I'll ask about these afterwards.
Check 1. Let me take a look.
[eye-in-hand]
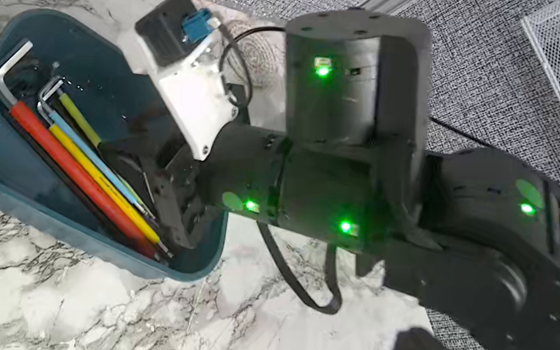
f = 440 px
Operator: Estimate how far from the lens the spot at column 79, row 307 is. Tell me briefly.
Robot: Around 34.8 centimetres.
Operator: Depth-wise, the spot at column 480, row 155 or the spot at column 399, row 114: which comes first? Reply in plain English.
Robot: The spot at column 399, row 114, by the look of it.
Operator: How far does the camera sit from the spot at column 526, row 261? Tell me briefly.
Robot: Roughly 21.8 centimetres from the viewpoint.
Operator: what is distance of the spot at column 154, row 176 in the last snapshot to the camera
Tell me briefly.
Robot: Depth: 27.7 centimetres.
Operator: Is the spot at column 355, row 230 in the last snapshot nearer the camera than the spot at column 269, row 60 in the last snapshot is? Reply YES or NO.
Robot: YES
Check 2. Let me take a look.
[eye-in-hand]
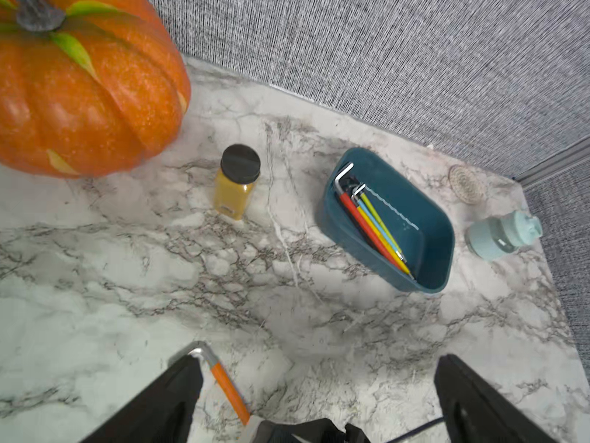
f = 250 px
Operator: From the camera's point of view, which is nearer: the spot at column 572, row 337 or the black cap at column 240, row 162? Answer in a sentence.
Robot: The black cap at column 240, row 162 is the nearer one.
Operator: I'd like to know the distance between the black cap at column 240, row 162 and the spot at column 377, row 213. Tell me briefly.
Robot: Roughly 26.8 centimetres.
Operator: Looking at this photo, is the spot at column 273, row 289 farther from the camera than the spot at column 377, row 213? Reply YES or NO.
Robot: NO
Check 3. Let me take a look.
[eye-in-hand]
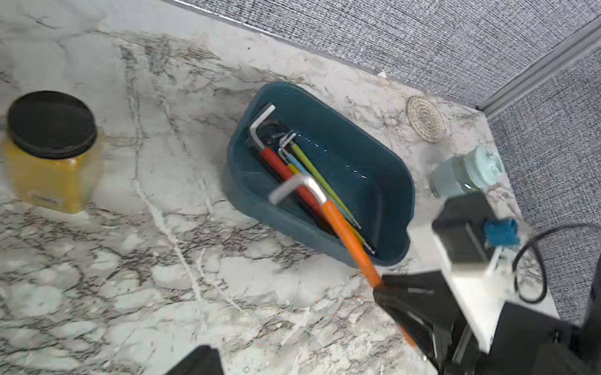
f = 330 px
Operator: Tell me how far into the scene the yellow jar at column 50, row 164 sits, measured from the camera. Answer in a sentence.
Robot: That's 25.7 centimetres.
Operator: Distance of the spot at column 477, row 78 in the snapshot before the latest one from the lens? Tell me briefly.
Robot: 47.4 centimetres, roughly.
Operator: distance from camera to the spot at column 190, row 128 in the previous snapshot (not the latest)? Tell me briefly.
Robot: Approximately 39.0 centimetres.
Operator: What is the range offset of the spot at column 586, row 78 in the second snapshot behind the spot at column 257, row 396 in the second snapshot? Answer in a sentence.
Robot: The spot at column 586, row 78 in the second snapshot sits 16.2 centimetres further back.
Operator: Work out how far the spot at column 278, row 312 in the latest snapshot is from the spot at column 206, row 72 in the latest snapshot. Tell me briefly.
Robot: About 28.7 centimetres apart.
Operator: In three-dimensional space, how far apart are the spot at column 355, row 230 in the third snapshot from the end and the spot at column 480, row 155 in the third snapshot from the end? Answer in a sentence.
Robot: It's about 7.2 centimetres.
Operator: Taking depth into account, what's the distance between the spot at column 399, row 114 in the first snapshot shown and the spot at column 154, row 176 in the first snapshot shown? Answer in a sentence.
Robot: It's about 14.8 centimetres.
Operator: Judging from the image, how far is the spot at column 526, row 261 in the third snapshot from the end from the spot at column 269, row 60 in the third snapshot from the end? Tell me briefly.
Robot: About 50.3 centimetres apart.
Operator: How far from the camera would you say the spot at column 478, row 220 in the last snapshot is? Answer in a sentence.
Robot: It's about 16.8 centimetres away.
